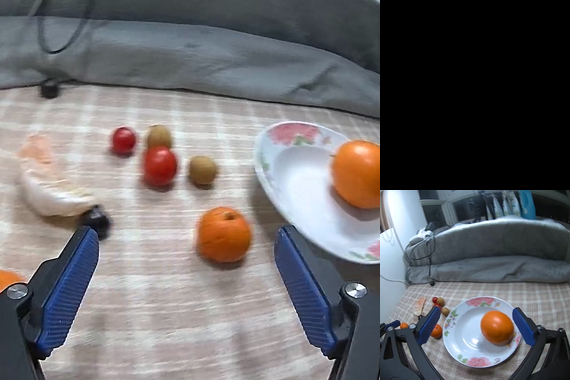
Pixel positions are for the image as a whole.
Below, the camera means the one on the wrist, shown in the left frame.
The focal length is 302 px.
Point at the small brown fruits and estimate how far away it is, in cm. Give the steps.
Location: (202, 170)
Edges: (202, 155), (202, 188)
Size in the image = 188 - 155 = 33 px
Actual size ~ 2.8 cm
Distance = focal length * actual size / size in the image = 302 * 2.8 / 33 = 25.6 cm
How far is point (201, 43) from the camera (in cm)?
35.5
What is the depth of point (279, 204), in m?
0.215
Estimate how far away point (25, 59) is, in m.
0.304
